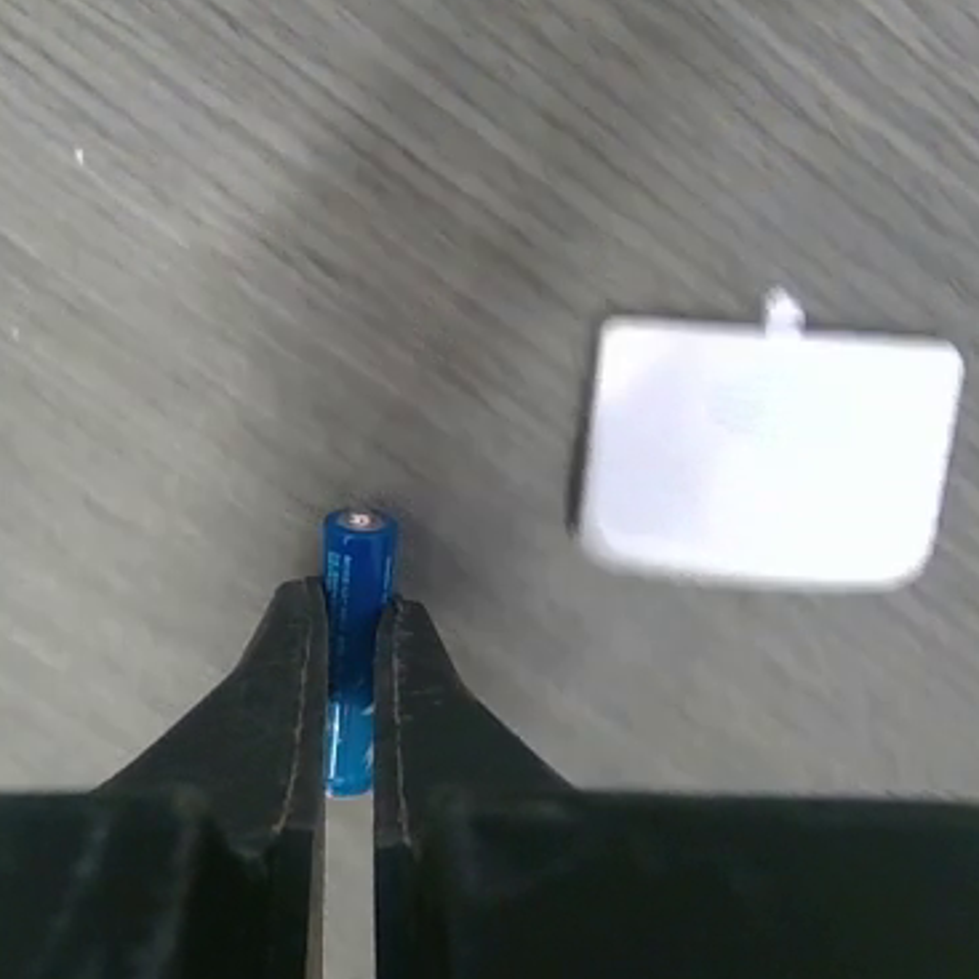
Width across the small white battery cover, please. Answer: roughly 50mm
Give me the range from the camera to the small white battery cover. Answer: roughly 143mm
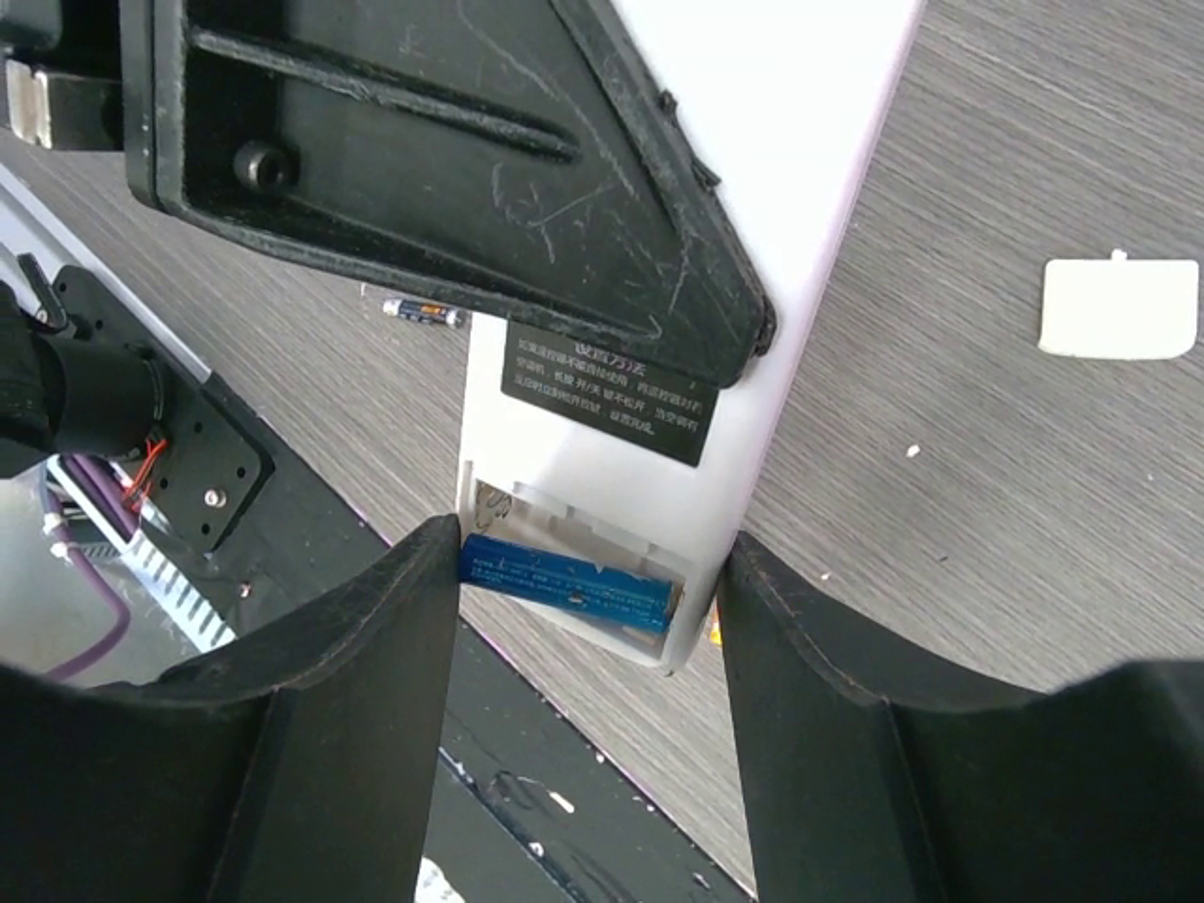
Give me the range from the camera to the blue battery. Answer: roughly 137mm
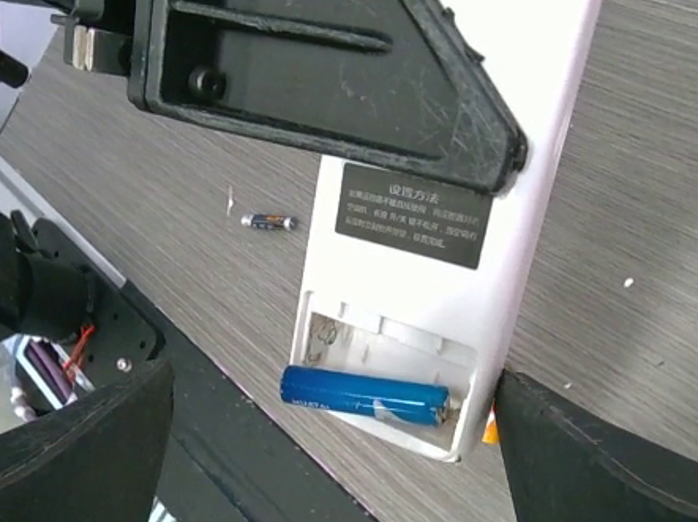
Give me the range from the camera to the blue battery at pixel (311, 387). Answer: roughly 155mm
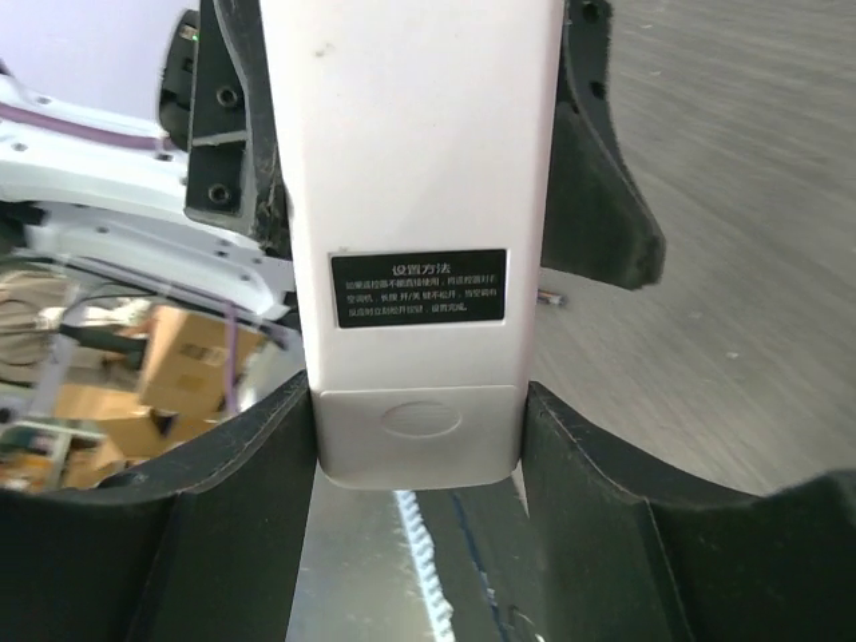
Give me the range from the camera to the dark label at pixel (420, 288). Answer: roughly 110mm
